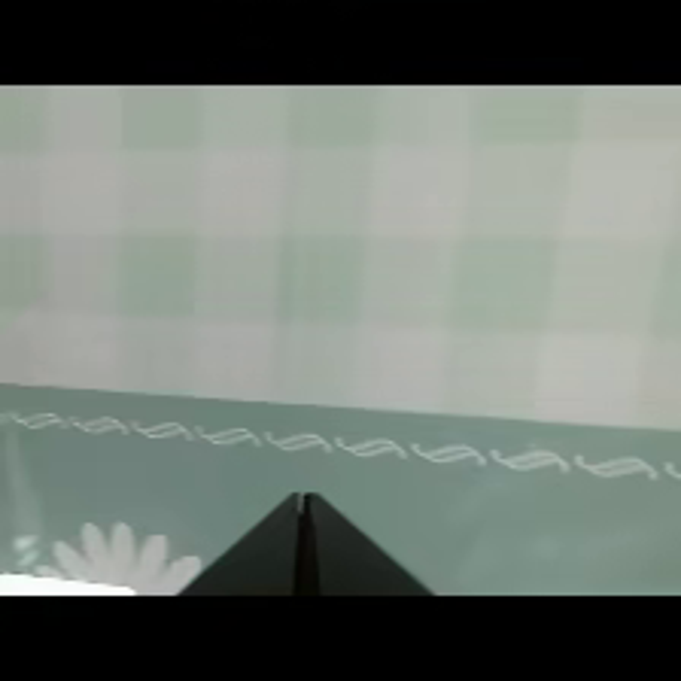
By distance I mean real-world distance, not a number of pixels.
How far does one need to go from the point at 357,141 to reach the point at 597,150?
0.103 m

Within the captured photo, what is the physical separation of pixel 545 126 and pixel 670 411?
134 mm

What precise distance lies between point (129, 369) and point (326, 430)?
112 millimetres

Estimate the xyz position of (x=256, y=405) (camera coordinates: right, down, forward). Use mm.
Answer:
(-20, 14, 356)

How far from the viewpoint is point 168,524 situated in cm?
38.9

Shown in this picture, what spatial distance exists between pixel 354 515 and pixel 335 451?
3.6 cm

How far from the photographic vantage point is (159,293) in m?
0.361

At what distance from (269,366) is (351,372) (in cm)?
4.2

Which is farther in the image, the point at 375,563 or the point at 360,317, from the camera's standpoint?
the point at 360,317

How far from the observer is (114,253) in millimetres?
364

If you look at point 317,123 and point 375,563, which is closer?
point 375,563

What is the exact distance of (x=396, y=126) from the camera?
314 millimetres

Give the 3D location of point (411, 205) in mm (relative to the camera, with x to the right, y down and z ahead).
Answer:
(53, -79, 318)

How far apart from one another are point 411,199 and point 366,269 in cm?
3.8

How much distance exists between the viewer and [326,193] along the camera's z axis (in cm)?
32.8

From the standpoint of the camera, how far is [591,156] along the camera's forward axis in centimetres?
29.4

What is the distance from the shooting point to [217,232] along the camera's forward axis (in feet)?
1.138

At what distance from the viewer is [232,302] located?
0.351 meters

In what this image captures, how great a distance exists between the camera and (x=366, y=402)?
13.37 inches

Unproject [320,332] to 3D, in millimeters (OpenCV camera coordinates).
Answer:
(12, -22, 340)

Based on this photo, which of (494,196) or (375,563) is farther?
(494,196)
